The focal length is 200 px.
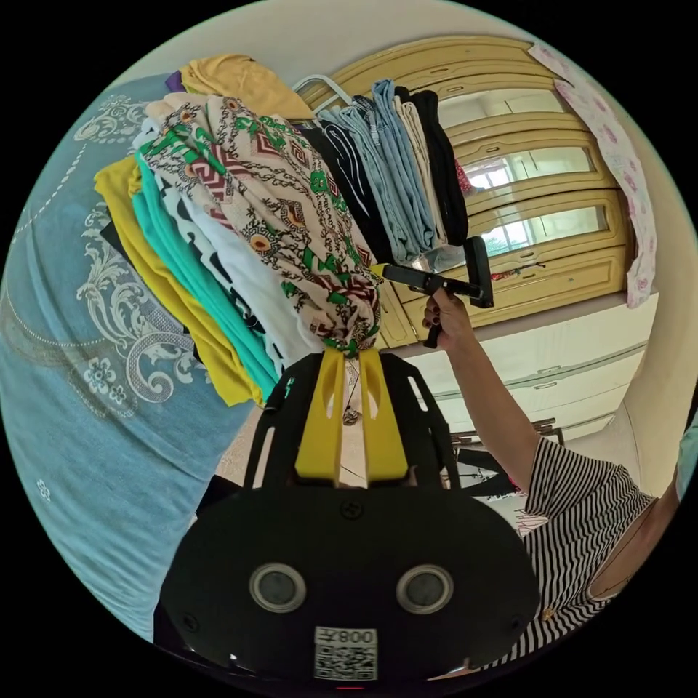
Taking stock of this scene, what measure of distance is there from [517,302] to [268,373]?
1.702 meters

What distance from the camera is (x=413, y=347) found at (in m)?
1.895

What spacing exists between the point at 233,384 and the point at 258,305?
12.0 centimetres

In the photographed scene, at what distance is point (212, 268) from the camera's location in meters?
0.169

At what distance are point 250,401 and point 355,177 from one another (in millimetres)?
529

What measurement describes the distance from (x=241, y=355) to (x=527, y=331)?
1825 millimetres

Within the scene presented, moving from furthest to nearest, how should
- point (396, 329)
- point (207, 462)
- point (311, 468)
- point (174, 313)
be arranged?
1. point (396, 329)
2. point (207, 462)
3. point (174, 313)
4. point (311, 468)

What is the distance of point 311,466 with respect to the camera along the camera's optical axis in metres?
0.063

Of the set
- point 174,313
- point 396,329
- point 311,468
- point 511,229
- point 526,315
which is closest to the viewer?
point 311,468

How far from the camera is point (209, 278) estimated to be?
0.573 ft

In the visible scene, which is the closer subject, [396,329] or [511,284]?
[511,284]

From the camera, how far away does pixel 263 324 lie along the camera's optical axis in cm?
19.2

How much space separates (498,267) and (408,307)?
30.94 inches

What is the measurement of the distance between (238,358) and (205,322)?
58 millimetres

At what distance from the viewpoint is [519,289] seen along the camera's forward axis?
44.42 inches

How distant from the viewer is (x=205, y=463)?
219mm

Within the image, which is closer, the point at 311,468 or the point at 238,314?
the point at 311,468

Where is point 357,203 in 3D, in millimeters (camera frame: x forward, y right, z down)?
(416, 14, -371)

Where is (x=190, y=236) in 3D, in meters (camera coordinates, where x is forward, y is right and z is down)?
(0.145, -0.162, -0.120)

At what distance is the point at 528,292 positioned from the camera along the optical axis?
110.8 cm

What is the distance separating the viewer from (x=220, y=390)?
0.227 metres

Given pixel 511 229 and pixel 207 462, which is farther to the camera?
pixel 511 229

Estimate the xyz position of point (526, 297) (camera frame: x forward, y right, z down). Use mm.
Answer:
(1135, 1295, -436)
